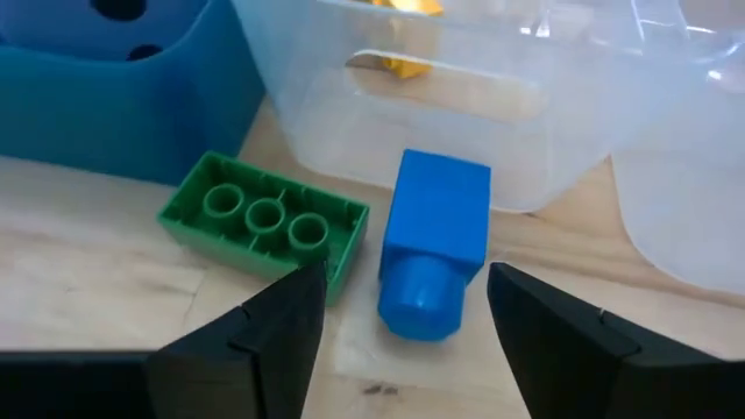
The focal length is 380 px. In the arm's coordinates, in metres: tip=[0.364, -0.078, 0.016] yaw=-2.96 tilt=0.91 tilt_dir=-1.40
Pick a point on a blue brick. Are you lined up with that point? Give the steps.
Blue brick: at (431, 250)
Spot straight below the gripper: (408, 276)
Gap right in the image ≈ 0.007 m
Gap up in the image ≈ 0.008 m
Image right, in the arm's axes = (cos(yaw), sin(yaw)) = (cos(-2.96), sin(-2.96)) = (-0.984, -0.181)
Image up, in the arm's axes = (-sin(yaw), cos(yaw)) = (0.181, -0.984)
Move = gap right × image right + gap up × image up = 0.007 × (-0.984, -0.181) + 0.008 × (0.181, -0.984) = (-0.005, -0.009) m
Goal = tip + move = (0.364, -0.078) + (-0.005, -0.009) = (0.359, -0.087) m
Length of the move = √((-0.005)² + (-0.009)²) = 0.010 m
Lined up (within 0.02 m)? 0.010 < 0.02, so yes
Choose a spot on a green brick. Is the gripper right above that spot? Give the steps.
Green brick: at (264, 222)
Spot straight below the gripper: (408, 276)
Gap right in the image ≈ -0.048 m
Gap up in the image ≈ 0.024 m
Image right, in the arm's axes = (cos(yaw), sin(yaw)) = (cos(-2.96), sin(-2.96)) = (-0.984, -0.181)
Image up, in the arm's axes = (-sin(yaw), cos(yaw)) = (0.181, -0.984)
Move = gap right × image right + gap up × image up = -0.048 × (-0.984, -0.181) + 0.024 × (0.181, -0.984) = (0.052, -0.015) m
Goal = tip + move = (0.364, -0.078) + (0.052, -0.015) = (0.416, -0.093) m
Length of the move = √(0.052² + (-0.015)²) = 0.054 m
Lined up (within 0.02 m)? 0.054 ≥ 0.02, so no
